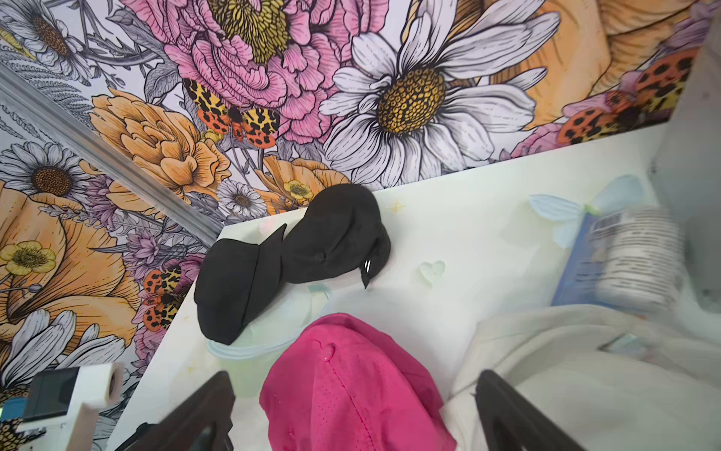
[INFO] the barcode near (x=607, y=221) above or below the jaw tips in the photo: above
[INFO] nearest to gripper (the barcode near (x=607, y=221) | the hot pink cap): the hot pink cap
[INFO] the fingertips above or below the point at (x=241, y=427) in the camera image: above
